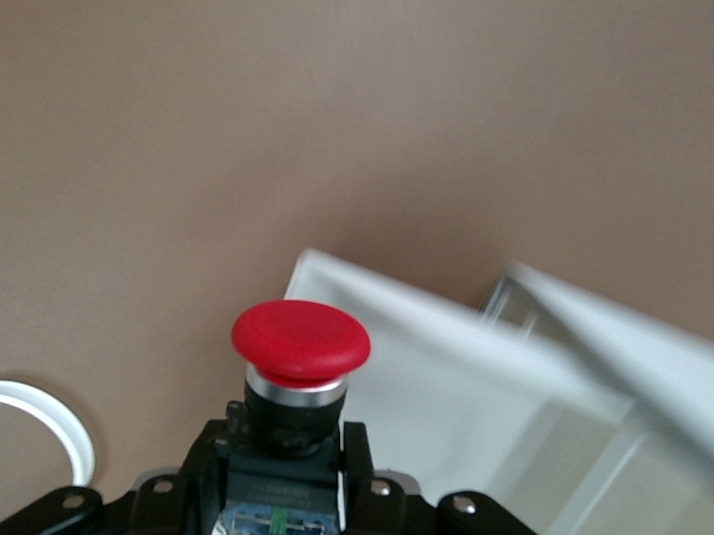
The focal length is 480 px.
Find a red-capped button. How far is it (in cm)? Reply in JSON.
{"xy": [301, 343], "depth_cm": 12.8}
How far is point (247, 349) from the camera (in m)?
0.128
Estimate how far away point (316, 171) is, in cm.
38.7
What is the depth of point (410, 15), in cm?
34.8
